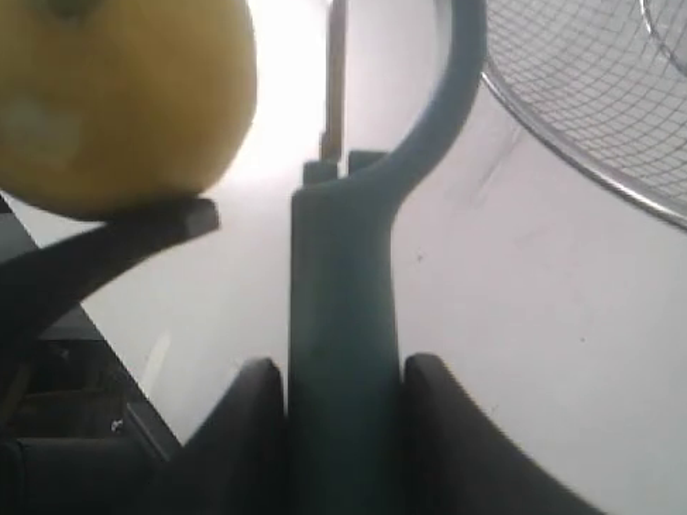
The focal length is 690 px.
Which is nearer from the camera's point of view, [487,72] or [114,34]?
[114,34]

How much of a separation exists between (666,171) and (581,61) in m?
0.063

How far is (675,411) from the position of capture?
10.06 inches

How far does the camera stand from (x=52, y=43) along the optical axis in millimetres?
92

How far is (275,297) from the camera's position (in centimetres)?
43.2

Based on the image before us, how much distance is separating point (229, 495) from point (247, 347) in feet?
1.215

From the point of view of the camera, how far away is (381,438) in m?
0.101

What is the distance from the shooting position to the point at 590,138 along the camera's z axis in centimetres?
29.8

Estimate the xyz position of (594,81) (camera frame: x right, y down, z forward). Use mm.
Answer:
(106, -75, 295)

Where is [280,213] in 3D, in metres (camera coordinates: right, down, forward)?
(-0.041, -0.028, 0.447)

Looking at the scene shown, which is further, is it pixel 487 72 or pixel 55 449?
pixel 55 449

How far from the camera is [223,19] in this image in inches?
4.14

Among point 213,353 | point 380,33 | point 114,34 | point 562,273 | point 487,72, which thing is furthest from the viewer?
point 213,353

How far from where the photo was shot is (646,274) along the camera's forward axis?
272 mm

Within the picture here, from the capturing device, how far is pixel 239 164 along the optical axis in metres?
0.492

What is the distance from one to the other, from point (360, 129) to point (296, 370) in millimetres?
316

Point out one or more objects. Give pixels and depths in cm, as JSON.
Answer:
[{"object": "basket", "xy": [669, 89], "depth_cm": 27.2}, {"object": "lemon", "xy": [78, 54], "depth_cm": 9.4}, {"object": "peeler", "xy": [344, 344], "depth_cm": 10.3}]

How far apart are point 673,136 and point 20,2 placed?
0.806 ft
